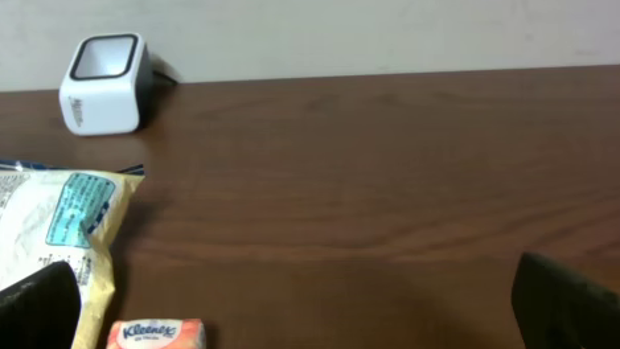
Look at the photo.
For the hand to aim right at the orange tissue pack at pixel <154, 347>, up or down according to its camera? down
Please report the left/right offset of the orange tissue pack at pixel <154, 347> from the gripper. (Unit: cm) Use signs: + is right. -7.1
How much reach is still needed along the approach axis to get level with the orange tissue pack at pixel <154, 347> in cm? 8.9
